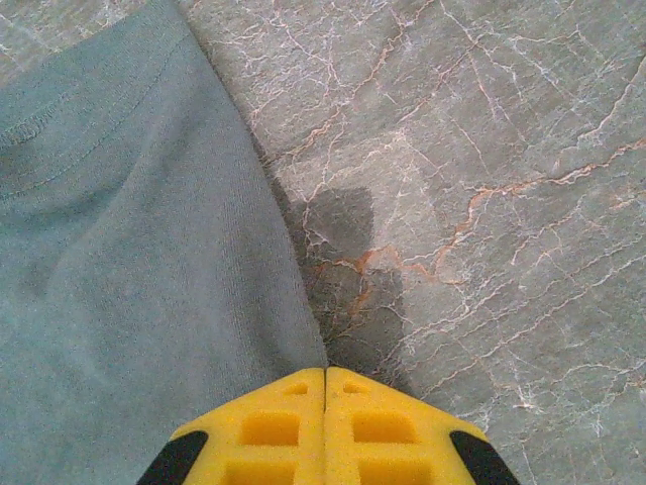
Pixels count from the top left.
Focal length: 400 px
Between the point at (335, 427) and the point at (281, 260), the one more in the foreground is the point at (335, 427).
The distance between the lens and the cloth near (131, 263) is 14.4 cm.
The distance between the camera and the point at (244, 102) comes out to 14.7 cm.
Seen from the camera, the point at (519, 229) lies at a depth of 14.8 cm.
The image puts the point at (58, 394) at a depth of 14.9 cm.
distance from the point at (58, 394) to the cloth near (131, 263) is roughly 6.0 cm
